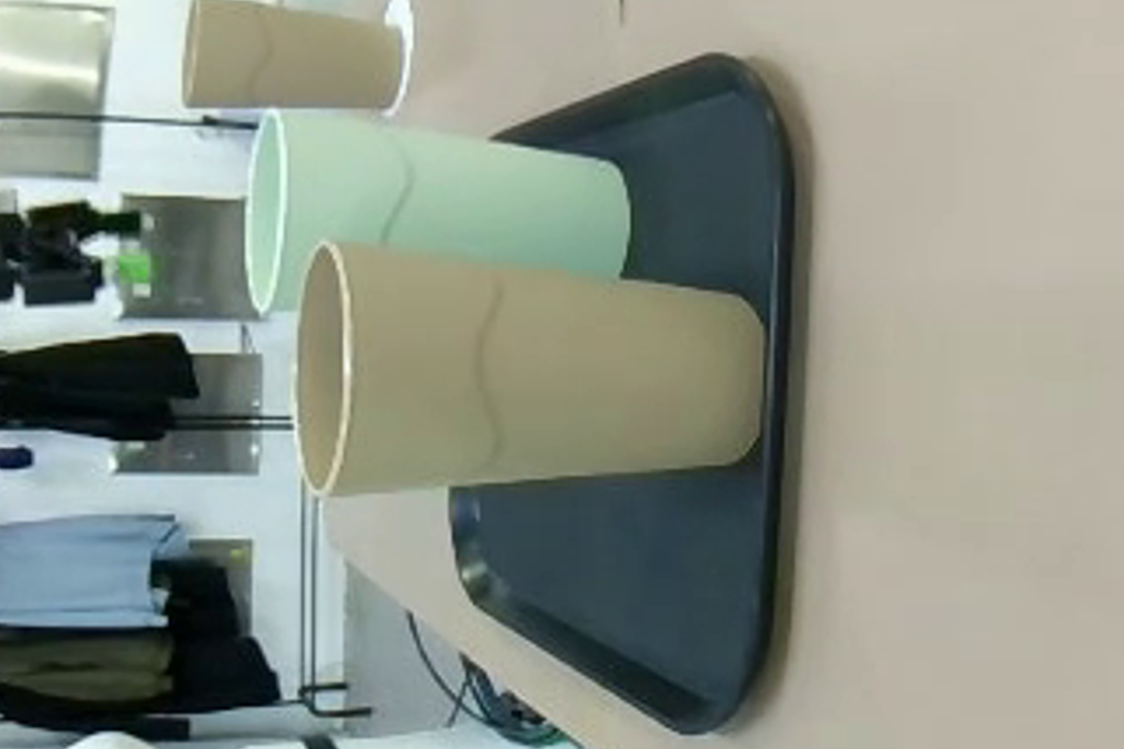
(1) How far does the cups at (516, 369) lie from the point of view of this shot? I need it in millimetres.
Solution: 404 mm
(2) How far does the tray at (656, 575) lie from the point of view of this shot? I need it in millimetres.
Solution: 530 mm
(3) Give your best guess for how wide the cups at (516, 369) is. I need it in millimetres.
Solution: 71 mm
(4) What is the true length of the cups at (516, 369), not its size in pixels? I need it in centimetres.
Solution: 16.8 cm
